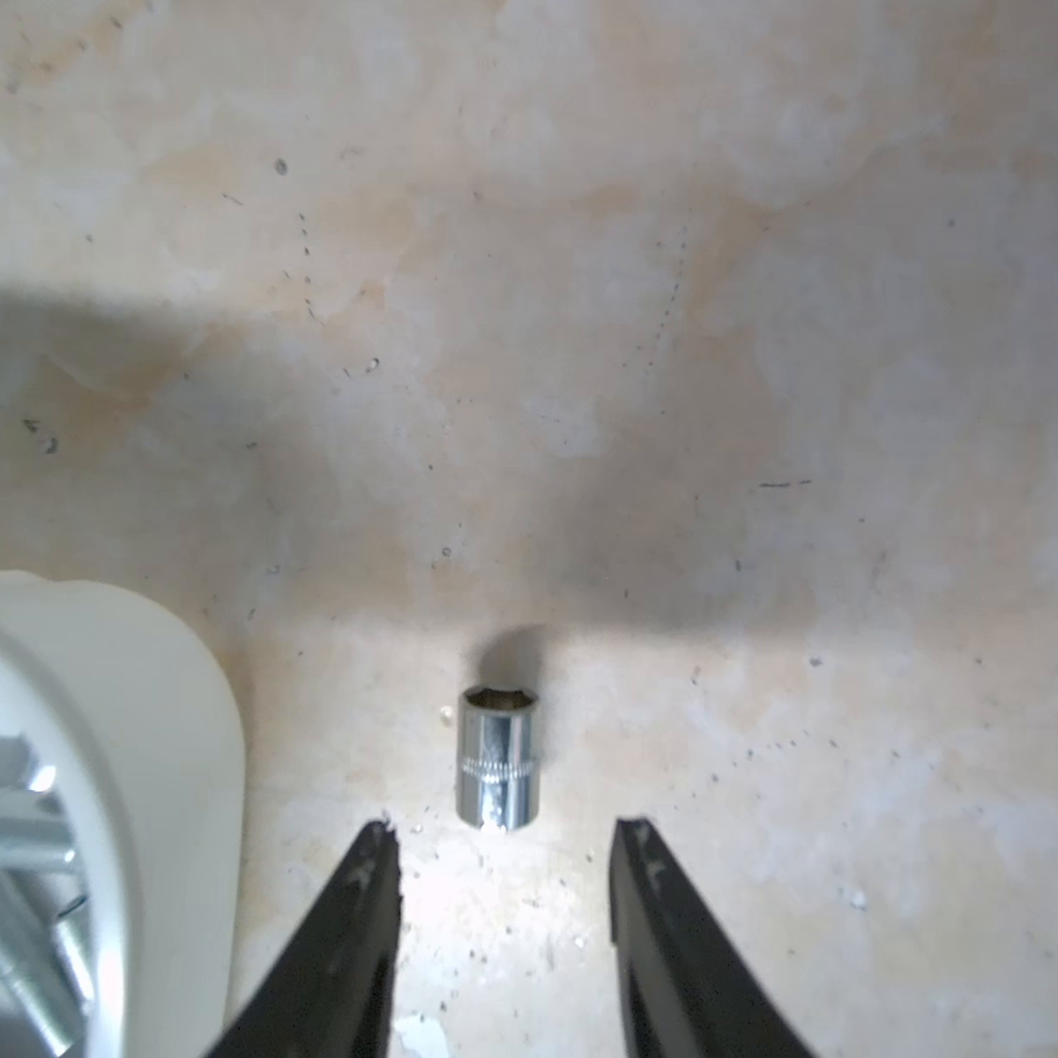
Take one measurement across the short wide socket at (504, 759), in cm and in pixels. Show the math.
Actual span ≈ 1.8 cm
Edges: (457, 759), (537, 759)
Apparent span = 537 - 457 = 80 px
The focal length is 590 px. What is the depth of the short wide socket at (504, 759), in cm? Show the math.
Distance from the camera = focal length * actual span / apparent span = 590 * 1.8 / 80 = 13.3 cm
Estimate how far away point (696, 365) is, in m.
0.14
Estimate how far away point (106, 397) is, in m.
0.15
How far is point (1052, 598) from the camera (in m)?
0.14
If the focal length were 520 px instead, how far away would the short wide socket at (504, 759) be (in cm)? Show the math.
Distance from the camera = focal length * actual span / apparent span = 520 * 1.8 / 80 = 11.7 cm
